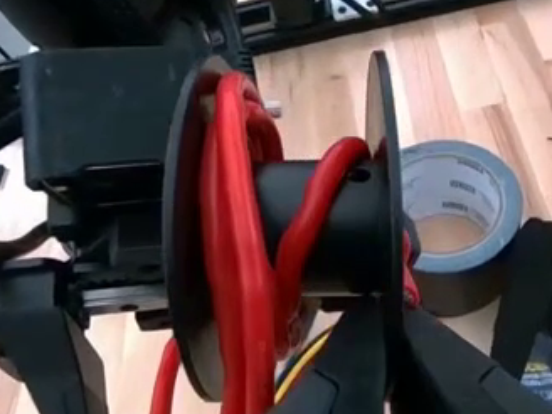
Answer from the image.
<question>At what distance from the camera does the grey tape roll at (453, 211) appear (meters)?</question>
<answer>The grey tape roll at (453, 211) is at a depth of 0.423 meters.</answer>
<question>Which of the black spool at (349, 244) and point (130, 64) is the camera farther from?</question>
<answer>In terms of distance to the camera, between the black spool at (349, 244) and point (130, 64) the larger belongs to point (130, 64).</answer>
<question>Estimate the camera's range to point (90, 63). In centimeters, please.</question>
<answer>The camera sees point (90, 63) at a depth of 14.9 centimeters.</answer>
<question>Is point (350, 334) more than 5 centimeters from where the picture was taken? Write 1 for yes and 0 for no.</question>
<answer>1</answer>
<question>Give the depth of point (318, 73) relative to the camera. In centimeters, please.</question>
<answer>The distance between the lens and point (318, 73) is 56.8 centimeters.</answer>
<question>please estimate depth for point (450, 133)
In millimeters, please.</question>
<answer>From the lens, point (450, 133) is about 478 millimeters away.</answer>
